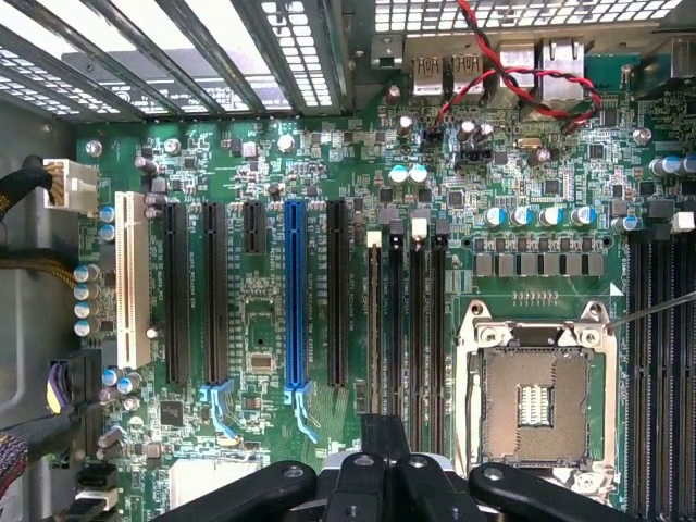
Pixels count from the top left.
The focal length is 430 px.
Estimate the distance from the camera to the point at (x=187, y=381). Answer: 21.7 cm
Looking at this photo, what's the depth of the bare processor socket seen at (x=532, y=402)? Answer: 20.8 cm
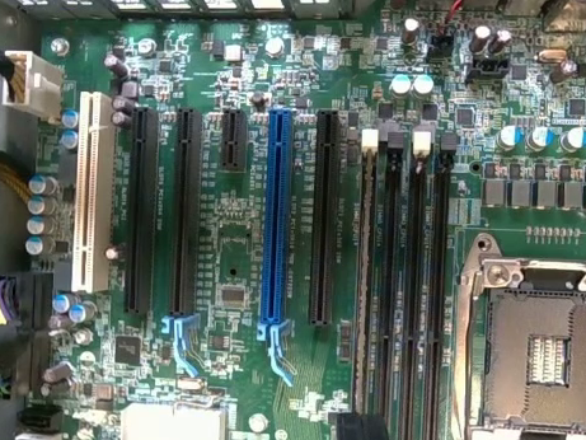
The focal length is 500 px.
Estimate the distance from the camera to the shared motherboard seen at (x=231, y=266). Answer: 22.4 cm
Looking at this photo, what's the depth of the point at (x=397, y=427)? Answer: 20.7 cm
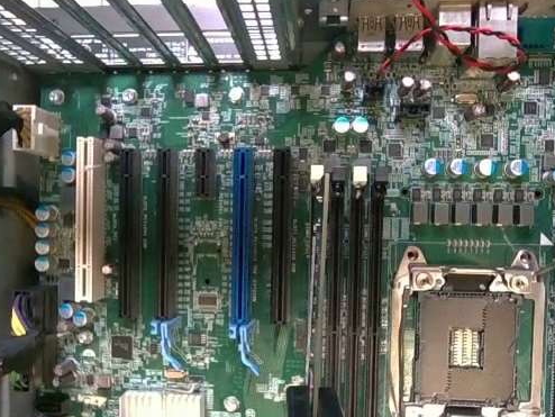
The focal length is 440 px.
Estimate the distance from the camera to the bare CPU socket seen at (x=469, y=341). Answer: 22.3 cm
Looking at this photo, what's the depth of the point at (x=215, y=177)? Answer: 23.5 cm
